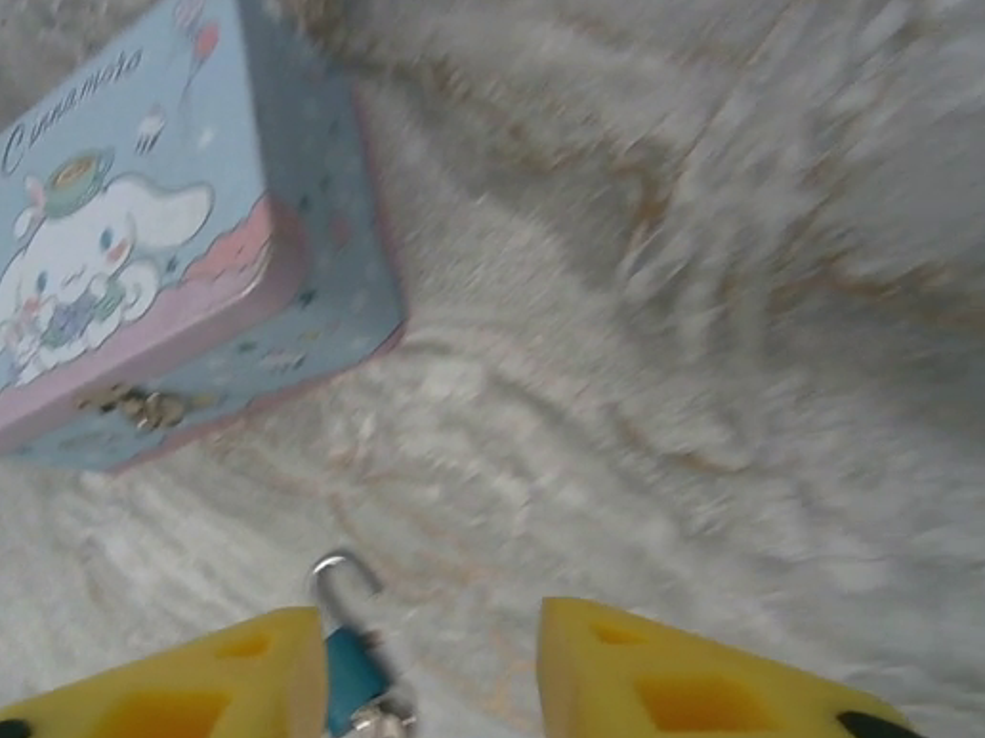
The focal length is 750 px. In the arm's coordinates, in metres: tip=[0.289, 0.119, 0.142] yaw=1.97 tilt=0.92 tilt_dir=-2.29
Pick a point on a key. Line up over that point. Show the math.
Key: pixel (384, 729)
Going straight down, the gripper lands at: (670, 625)
Gap right in the image ≈ -0.091 m
Gap up in the image ≈ -0.030 m
Image right, in the arm's axes = (cos(yaw), sin(yaw)) = (cos(1.97), sin(1.97)) = (-0.389, 0.921)
Image up, in the arm's axes = (-sin(yaw), cos(yaw)) = (-0.921, -0.389)
Move = gap right × image right + gap up × image up = -0.091 × (-0.389, 0.921) + (-0.030) × (-0.921, -0.389) = (0.063, -0.072) m
New position = tip + move = (0.289, 0.119) + (0.063, -0.072) = (0.352, 0.047) m
Length of the move = √(0.063² + (-0.072)²) = 0.096 m
Lined up before moving (within 0.02 m)? 0.096 ≥ 0.02, so no
